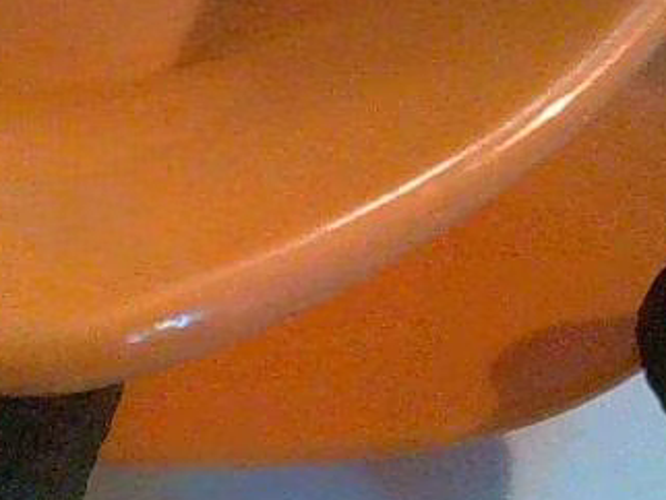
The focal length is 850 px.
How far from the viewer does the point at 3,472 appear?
0.068 m

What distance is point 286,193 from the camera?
6.1 centimetres

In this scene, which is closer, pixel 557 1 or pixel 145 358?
pixel 145 358

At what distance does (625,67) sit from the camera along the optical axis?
0.071 metres

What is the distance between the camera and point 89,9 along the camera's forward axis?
12.0cm

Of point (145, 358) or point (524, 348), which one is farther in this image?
point (524, 348)

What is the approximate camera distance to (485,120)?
0.065m

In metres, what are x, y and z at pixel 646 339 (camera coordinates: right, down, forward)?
(0.036, 0.010, 0.098)

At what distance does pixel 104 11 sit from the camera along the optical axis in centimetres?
12.1

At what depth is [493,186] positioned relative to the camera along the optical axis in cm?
6.4

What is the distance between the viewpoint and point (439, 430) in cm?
9.6

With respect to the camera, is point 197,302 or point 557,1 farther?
point 557,1

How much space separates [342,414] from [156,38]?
0.062 m

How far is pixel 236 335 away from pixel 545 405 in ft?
0.181

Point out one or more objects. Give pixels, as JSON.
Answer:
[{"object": "shallow orange plastic bowl", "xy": [261, 127]}]

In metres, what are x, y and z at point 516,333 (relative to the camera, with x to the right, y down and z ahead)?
(0.022, 0.010, 0.103)

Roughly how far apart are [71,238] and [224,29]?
68 millimetres
